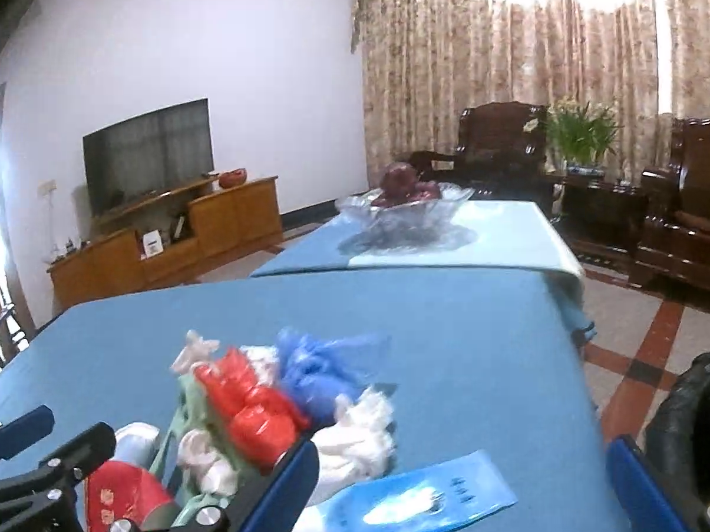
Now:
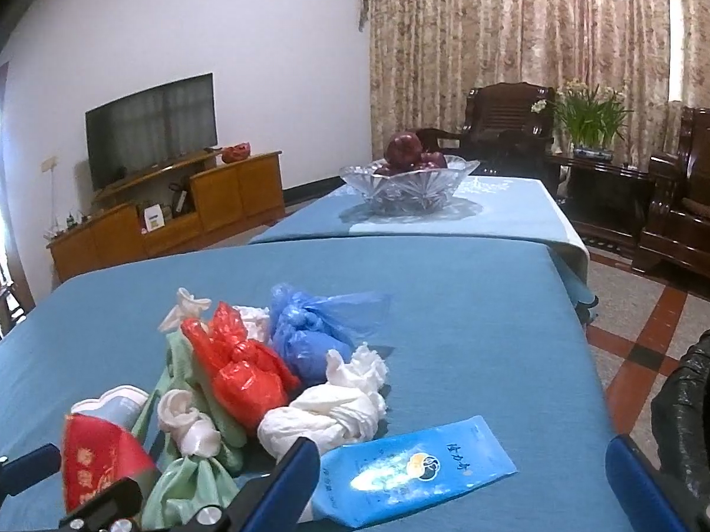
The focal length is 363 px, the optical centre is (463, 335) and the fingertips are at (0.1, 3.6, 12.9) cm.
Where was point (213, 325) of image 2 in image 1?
[224, 370]
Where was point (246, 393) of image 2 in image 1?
[262, 436]
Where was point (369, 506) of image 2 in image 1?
out of view
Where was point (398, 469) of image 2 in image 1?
[406, 504]
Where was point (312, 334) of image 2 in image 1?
[320, 377]
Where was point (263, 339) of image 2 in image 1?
[272, 381]
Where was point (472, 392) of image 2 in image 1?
[473, 428]
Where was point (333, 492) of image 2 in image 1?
[348, 526]
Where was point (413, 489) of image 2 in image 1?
[421, 521]
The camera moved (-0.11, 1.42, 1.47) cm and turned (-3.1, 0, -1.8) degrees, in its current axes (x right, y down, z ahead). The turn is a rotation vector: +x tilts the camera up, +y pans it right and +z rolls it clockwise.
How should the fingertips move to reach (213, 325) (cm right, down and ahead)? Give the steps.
Match in image 1: (224, 370)
Lens distortion: too large to triangulate
Depth by eye ≈ 19.2 cm
Right of the camera ≈ -16.0 cm
Down from the camera ≈ -0.6 cm
Offset = (right, down, depth) − fingertips = (-16.0, -0.6, 19.2) − (0.1, 3.6, 12.9) = (-16.1, -4.2, 6.3) cm
Is that point where the fingertips would close? no
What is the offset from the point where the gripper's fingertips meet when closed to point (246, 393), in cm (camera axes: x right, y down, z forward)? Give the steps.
Match in image 1: (262, 436)
Lens distortion: too large to triangulate
Depth by eye ≈ 17.6 cm
Right of the camera ≈ -12.2 cm
Down from the camera ≈ 3.2 cm
Offset = (right, down, depth) − fingertips = (-12.2, 3.2, 17.6) − (0.1, 3.6, 12.9) = (-12.3, -0.4, 4.7) cm
Is that point where the fingertips would close? no
